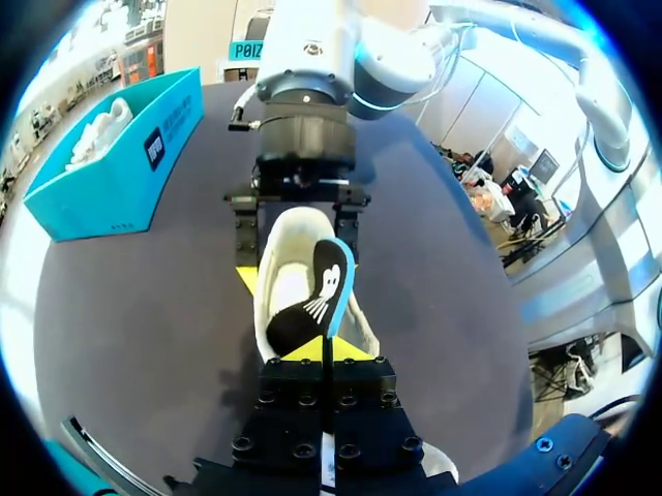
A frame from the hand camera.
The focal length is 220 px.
The camera depth at pixel (382, 166) is 16.1 inches.
Of pixel (385, 210) and pixel (357, 72), nearest the camera position is pixel (357, 72).
Pixel (400, 184) is farther from the camera than pixel (220, 254) by 5.7 inches.
The distance from the camera to pixel (475, 408) is 8.1 inches.
Pixel (183, 334) is at a depth of 7.5 inches.
